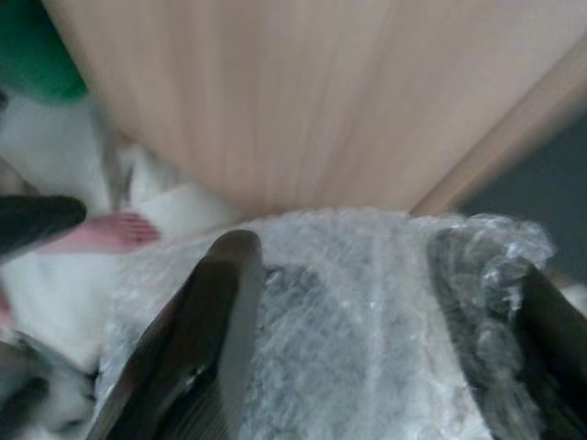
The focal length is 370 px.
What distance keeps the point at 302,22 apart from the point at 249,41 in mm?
67

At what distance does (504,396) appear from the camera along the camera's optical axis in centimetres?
7.1

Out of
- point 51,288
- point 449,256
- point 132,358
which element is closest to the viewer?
point 132,358

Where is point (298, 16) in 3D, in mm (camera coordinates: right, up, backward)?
(4, 143, -268)

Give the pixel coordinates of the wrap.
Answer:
(366, 303)

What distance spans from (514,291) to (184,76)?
1.413 feet

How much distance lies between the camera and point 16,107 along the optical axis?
0.835m

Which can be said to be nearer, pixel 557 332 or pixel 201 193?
pixel 557 332

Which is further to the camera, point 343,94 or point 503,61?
point 343,94

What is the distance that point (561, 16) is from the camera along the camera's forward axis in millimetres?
182

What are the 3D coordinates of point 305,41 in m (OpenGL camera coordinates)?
(0.010, 0.132, -0.284)

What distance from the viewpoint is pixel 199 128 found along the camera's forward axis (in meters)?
0.530

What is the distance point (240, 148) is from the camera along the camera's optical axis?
0.506m

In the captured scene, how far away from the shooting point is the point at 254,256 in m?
0.089

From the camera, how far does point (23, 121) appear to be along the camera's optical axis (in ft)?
2.709

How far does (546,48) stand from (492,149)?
0.085 meters

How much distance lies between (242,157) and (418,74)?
0.317 meters

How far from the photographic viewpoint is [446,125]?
276 millimetres
